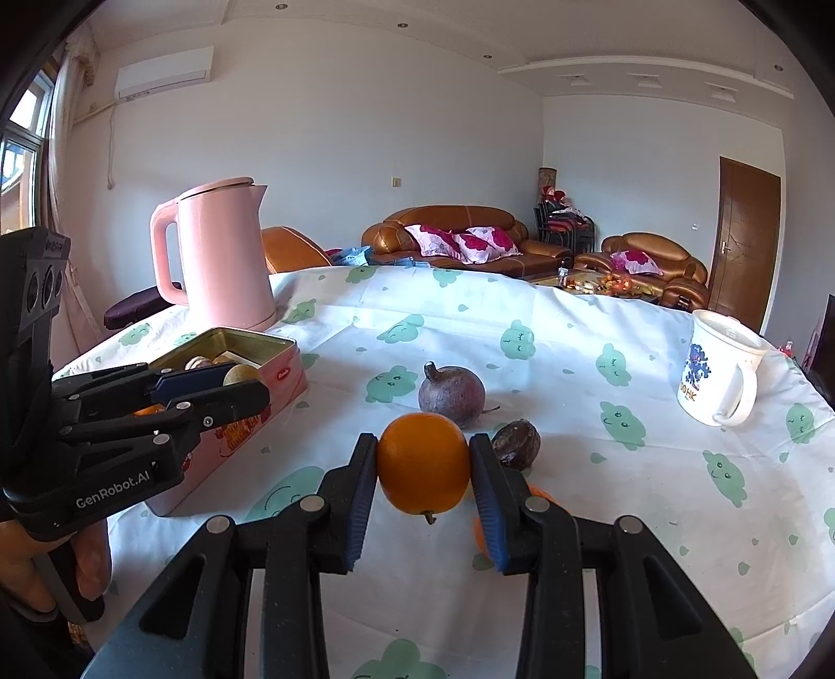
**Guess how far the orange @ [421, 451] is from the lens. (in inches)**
around 4.2 in

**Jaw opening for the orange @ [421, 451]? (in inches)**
around 1.4 in

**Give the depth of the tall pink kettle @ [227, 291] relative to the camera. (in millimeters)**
around 379 mm

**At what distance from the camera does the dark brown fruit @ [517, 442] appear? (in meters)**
around 0.192 m

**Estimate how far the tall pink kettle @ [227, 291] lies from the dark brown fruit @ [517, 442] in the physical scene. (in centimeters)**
around 40.6 cm

